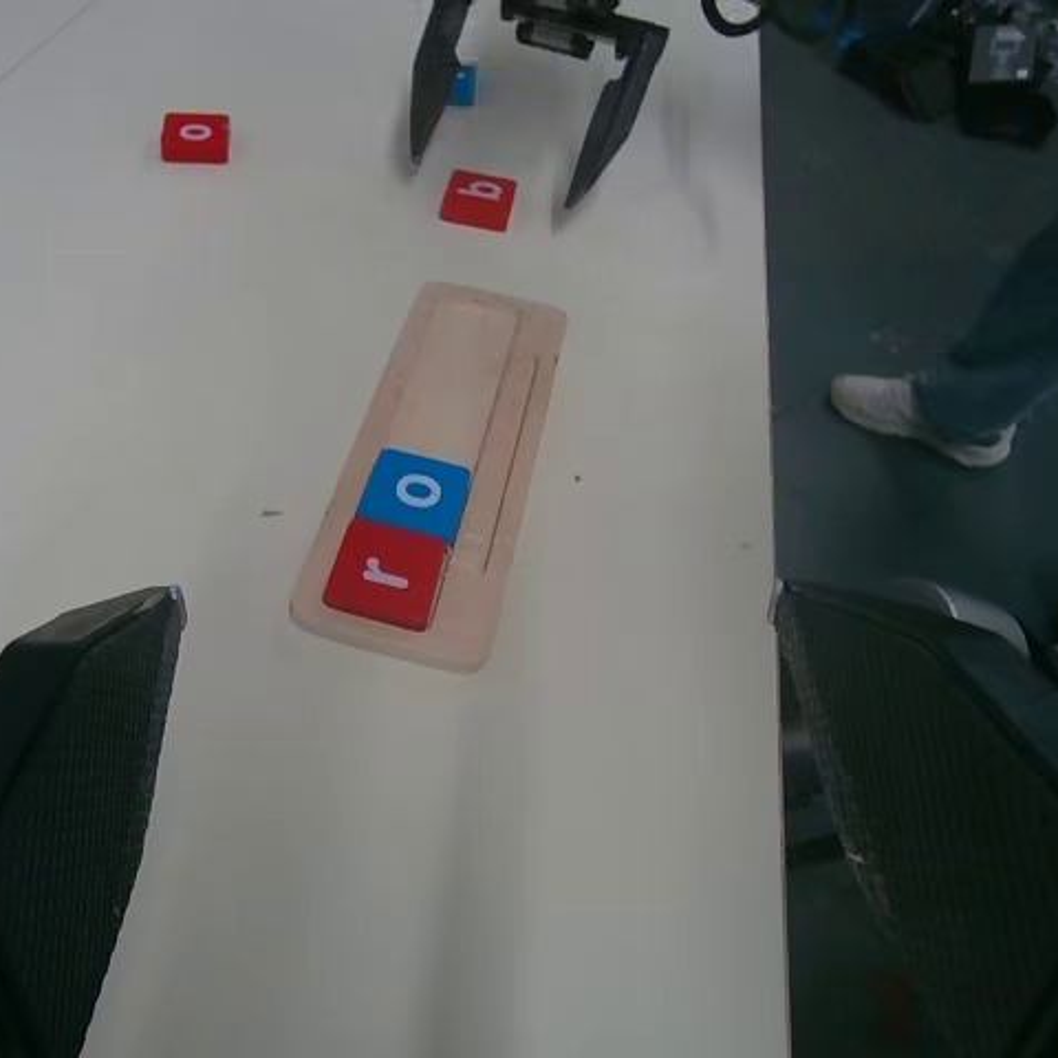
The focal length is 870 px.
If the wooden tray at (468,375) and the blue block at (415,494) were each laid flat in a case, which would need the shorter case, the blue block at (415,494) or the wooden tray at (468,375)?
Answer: The blue block.
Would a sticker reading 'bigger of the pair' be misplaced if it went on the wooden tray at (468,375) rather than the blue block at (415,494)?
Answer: No.
